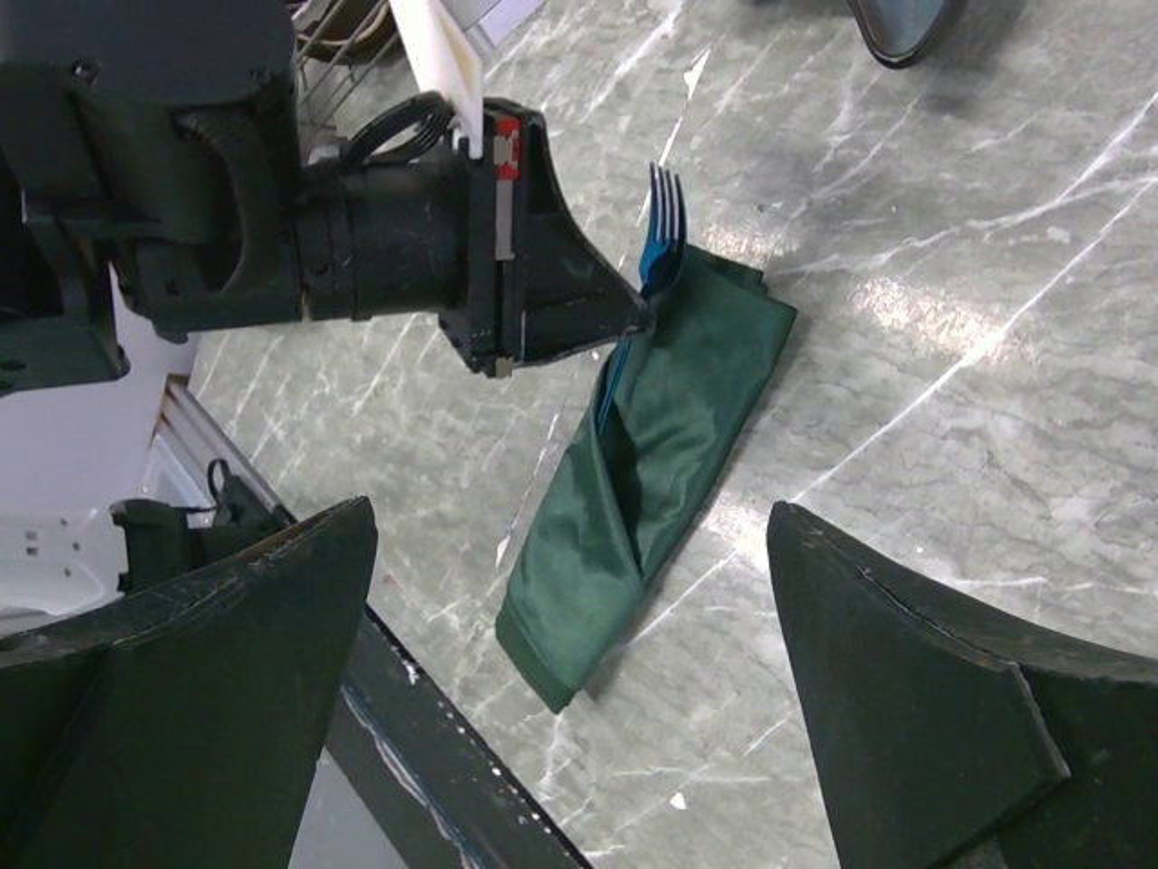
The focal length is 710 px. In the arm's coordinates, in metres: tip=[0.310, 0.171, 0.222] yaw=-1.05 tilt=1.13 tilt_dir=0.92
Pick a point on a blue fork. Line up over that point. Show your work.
Blue fork: at (661, 263)
Spot straight below the gripper: (886, 513)
Offset right in the picture ≈ -0.089 m
Offset up in the picture ≈ 0.119 m
Picture right, in the arm's axes = (cos(yaw), sin(yaw)) = (cos(-1.05), sin(-1.05)) = (0.498, -0.867)
Picture up, in the arm's axes = (-sin(yaw), cos(yaw)) = (0.867, 0.498)
Move = offset right · picture right + offset up · picture up = -0.089 · (0.498, -0.867) + 0.119 · (0.867, 0.498) = (0.059, 0.136) m
Target = tip + move = (0.310, 0.171) + (0.059, 0.136) = (0.369, 0.307) m
Distance to move = √(0.059² + 0.136²) = 0.148 m
Lined up before moving (within 0.02 m)? 0.148 ≥ 0.02, so no
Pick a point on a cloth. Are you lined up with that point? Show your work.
Cloth: at (628, 489)
Spot straight below the gripper: (886, 513)
Offset right in the picture ≈ -0.127 m
Offset up in the picture ≈ 0.011 m
Picture right, in the arm's axes = (cos(yaw), sin(yaw)) = (cos(-1.05), sin(-1.05)) = (0.498, -0.867)
Picture up, in the arm's axes = (-sin(yaw), cos(yaw)) = (0.867, 0.498)
Move = offset right · picture right + offset up · picture up = -0.127 · (0.498, -0.867) + 0.011 · (0.867, 0.498) = (-0.054, 0.116) m
Target = tip + move = (0.310, 0.171) + (-0.054, 0.116) = (0.256, 0.287) m
Distance to move = √((-0.054)² + 0.116²) = 0.128 m
Lined up (within 0.02 m)? 0.128 ≥ 0.02, so no
